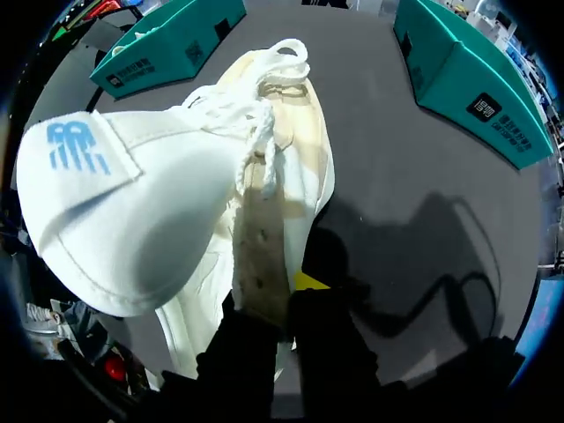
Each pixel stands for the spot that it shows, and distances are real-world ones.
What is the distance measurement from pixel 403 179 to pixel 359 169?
0.061m

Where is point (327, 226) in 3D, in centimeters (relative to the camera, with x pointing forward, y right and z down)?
(20.1, 4.8, 2.6)

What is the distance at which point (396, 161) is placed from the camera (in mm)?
201

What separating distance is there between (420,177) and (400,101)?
123 millimetres

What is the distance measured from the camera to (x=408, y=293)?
17.3 cm

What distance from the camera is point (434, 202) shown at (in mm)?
186

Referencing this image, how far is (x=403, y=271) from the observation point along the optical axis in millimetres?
179

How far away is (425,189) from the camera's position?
19.0 cm

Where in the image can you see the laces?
(256, 115)

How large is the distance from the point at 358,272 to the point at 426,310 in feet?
0.416

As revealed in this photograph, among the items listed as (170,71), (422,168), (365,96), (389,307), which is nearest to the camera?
(389,307)

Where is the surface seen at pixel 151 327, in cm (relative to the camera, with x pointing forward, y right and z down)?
(20.6, -22.9, 21.3)

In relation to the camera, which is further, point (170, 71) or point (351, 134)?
point (170, 71)

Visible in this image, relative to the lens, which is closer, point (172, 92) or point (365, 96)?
point (365, 96)

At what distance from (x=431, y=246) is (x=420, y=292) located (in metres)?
0.060

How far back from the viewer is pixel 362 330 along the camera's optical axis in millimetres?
174

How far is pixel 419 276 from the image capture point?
17.4cm

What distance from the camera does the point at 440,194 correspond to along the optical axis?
185 millimetres

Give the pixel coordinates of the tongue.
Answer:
(115, 212)
